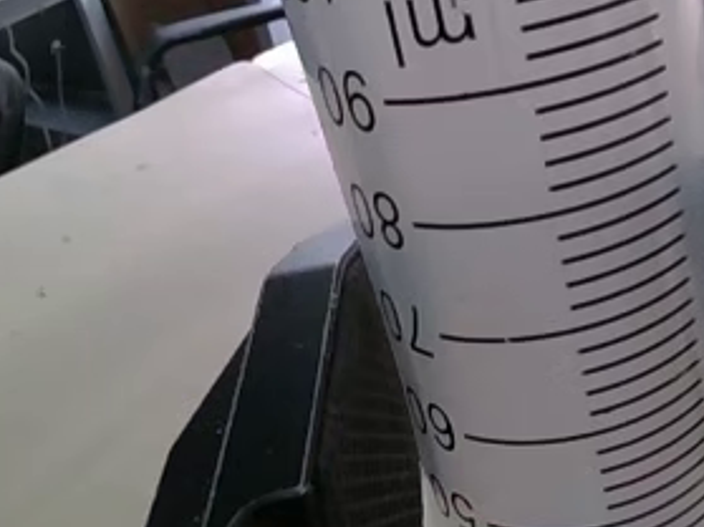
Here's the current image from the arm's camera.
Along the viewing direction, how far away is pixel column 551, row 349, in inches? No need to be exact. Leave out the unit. 3
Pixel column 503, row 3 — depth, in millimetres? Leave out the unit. 65
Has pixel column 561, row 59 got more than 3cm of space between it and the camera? yes
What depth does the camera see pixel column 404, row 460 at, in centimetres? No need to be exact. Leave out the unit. 8
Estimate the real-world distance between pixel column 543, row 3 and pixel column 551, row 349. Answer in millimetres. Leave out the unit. 27
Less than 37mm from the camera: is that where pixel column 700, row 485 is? no
